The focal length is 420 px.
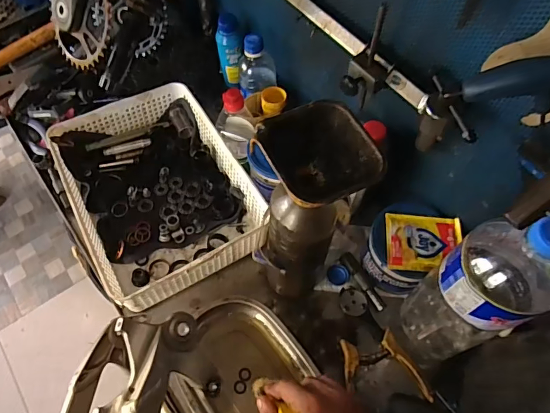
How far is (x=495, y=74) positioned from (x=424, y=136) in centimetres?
18.2

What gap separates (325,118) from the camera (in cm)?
38.9

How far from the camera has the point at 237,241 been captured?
576mm

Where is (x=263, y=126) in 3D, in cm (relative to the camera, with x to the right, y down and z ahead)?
(-1.0, -6.9, 35.8)

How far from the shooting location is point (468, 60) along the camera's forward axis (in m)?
0.427

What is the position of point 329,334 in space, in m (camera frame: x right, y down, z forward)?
(0.076, 0.179, 0.588)

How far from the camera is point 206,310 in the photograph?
1.877 feet

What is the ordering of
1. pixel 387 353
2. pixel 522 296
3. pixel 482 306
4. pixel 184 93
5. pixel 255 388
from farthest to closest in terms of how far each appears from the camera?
pixel 184 93 → pixel 387 353 → pixel 255 388 → pixel 522 296 → pixel 482 306

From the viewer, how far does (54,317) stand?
138.5cm

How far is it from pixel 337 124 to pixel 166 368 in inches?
10.57

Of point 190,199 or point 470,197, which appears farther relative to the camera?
point 190,199

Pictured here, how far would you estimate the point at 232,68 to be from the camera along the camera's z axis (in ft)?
2.447

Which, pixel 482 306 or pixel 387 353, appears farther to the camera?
pixel 387 353

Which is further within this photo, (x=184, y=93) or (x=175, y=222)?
(x=184, y=93)

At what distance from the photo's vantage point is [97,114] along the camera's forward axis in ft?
2.197

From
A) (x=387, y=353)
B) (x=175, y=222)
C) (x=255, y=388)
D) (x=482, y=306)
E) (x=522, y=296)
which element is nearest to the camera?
(x=482, y=306)

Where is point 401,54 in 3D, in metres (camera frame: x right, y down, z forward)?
(0.144, -0.175, 0.490)

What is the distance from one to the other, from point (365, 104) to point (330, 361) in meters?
0.350

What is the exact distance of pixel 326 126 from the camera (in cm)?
39.1

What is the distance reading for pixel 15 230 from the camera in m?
1.558

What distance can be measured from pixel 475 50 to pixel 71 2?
1.505ft

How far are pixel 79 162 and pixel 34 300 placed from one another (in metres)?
1.004

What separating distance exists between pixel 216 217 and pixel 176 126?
0.637 feet
